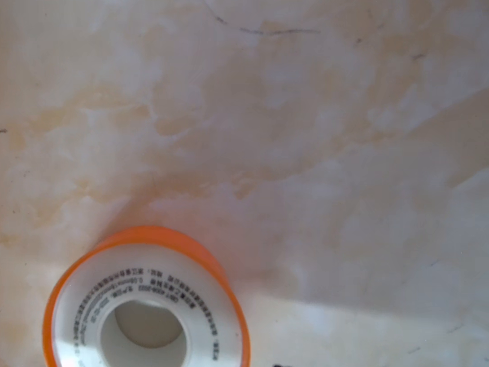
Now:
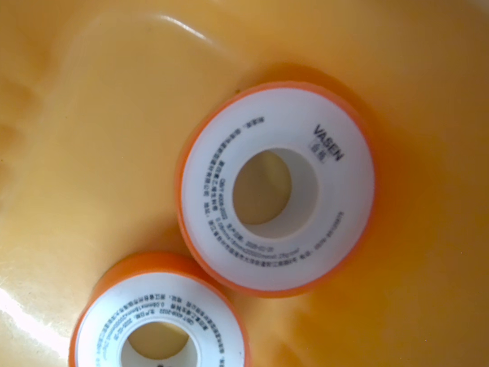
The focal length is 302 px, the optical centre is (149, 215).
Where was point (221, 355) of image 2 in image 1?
moved
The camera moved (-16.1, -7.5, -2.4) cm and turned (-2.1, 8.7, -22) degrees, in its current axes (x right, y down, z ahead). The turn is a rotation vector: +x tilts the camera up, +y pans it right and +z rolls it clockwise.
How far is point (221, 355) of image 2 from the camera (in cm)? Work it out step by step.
Match in image 1: it moved, so can't triangulate
Estimated depth ≈ 11.9 cm
